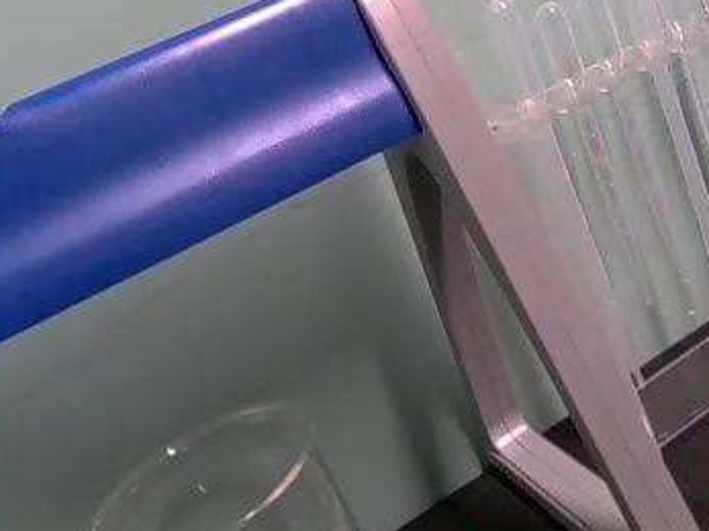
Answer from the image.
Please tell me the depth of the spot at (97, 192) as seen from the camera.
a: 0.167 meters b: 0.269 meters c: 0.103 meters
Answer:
b
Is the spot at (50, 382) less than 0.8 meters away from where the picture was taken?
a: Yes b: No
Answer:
a
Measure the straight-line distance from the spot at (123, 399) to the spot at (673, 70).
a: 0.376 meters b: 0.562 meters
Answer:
a
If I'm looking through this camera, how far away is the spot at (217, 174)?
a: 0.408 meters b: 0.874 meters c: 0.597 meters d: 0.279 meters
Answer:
d
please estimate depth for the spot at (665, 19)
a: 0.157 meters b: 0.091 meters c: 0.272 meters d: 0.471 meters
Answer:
d
